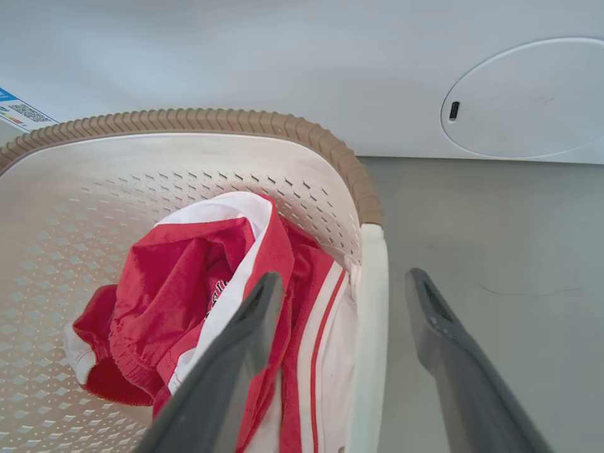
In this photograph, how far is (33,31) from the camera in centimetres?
20.5

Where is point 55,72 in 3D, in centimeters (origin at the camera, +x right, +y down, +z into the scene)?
(-17.5, -11.0, 24.0)

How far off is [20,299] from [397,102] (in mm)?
289

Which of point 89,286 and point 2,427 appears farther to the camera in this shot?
point 89,286

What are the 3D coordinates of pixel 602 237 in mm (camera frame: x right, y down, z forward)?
(224, 7, 201)

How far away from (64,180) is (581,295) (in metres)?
0.37

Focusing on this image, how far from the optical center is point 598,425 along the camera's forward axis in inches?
6.52

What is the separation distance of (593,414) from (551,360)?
0.04 m

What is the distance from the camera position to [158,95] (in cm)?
24.8

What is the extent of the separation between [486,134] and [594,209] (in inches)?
3.99

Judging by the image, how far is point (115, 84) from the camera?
24.4 centimetres

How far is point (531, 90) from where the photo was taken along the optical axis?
0.18 meters

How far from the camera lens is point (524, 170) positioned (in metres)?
0.24

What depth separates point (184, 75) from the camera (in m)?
0.22

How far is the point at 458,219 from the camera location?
0.807ft

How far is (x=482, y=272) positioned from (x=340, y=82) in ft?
0.57

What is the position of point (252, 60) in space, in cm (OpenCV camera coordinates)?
(-3.0, -10.2, 20.1)

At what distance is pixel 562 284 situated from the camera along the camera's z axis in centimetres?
20.2

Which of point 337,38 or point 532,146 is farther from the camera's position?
point 532,146

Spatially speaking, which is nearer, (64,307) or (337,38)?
(337,38)

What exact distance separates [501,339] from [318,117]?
0.707 ft
